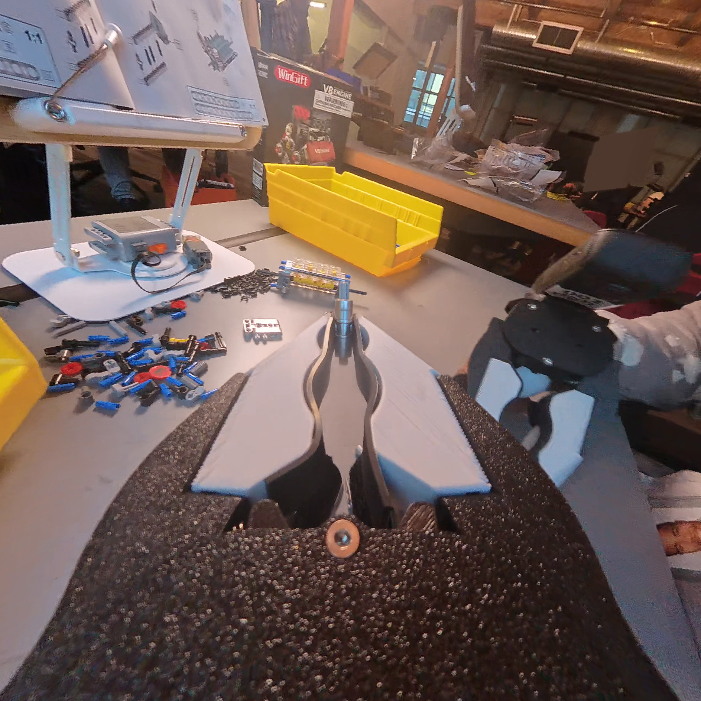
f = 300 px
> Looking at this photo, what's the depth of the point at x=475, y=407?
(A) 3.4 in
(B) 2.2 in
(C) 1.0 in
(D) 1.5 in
(A)
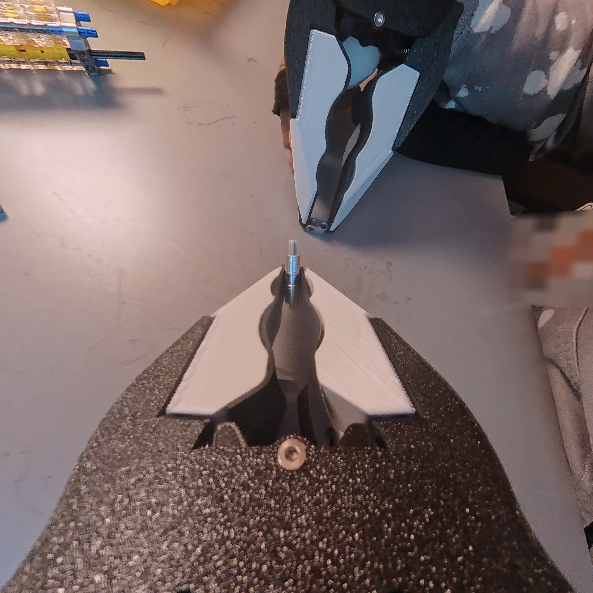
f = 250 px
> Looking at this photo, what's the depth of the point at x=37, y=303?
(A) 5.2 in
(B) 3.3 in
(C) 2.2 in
(A)
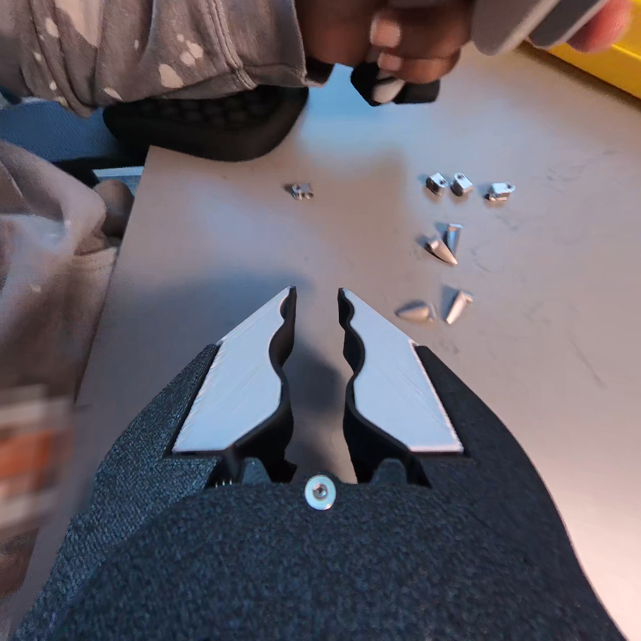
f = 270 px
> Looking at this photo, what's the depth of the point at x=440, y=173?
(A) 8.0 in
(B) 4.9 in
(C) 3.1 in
(A)
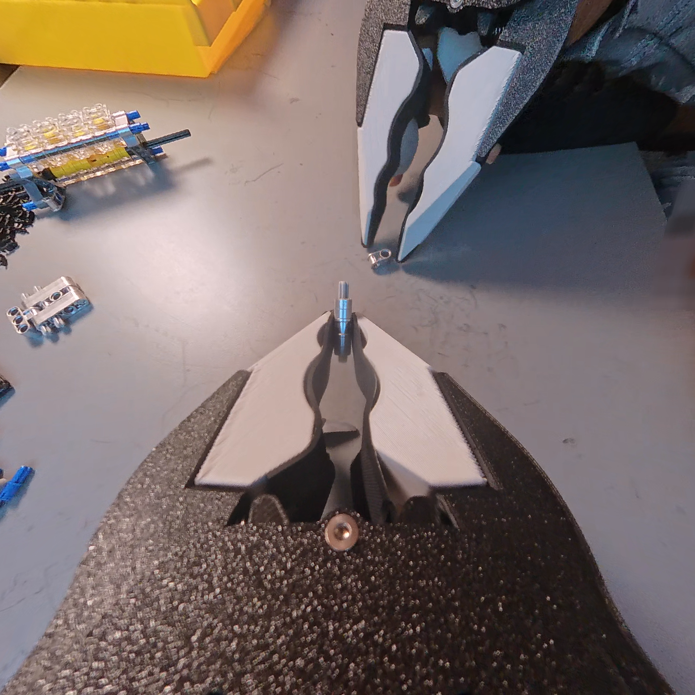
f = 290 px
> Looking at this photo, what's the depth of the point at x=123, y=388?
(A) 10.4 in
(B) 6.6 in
(B)
